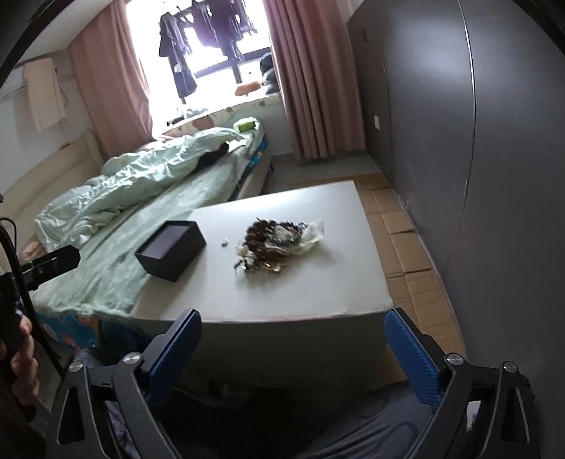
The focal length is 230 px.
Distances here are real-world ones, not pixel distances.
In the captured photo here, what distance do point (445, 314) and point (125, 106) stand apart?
2.677 metres

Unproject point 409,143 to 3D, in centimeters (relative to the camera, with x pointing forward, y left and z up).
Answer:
(85.7, -55.4, 39.4)

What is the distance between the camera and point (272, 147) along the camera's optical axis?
1.897 meters

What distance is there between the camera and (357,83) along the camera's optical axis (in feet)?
4.668

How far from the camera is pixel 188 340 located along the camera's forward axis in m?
0.087

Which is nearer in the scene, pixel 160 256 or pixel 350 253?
pixel 350 253

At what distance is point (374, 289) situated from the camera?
0.865 feet

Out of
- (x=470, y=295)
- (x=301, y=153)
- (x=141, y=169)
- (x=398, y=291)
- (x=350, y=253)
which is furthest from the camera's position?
(x=301, y=153)

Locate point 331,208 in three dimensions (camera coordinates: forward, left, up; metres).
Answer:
(0.444, -0.096, 0.042)

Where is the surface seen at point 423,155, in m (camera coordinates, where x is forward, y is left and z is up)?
(0.740, -0.540, 0.300)

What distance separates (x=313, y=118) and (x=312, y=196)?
133.0 cm

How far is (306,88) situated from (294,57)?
0.853 feet

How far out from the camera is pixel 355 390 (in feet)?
1.538

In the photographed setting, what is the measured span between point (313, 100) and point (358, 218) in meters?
1.441

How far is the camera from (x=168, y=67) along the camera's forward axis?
2079mm

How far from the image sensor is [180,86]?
1862mm

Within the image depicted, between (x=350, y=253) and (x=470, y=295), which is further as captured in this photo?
(x=470, y=295)

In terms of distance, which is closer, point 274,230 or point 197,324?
point 197,324

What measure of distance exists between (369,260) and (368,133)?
1600 millimetres

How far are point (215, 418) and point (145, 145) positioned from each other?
80.83 inches

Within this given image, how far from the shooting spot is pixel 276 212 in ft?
1.596

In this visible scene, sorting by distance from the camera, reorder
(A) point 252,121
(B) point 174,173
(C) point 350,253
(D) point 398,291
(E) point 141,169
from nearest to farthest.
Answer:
(C) point 350,253, (D) point 398,291, (B) point 174,173, (E) point 141,169, (A) point 252,121

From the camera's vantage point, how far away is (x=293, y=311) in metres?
0.274
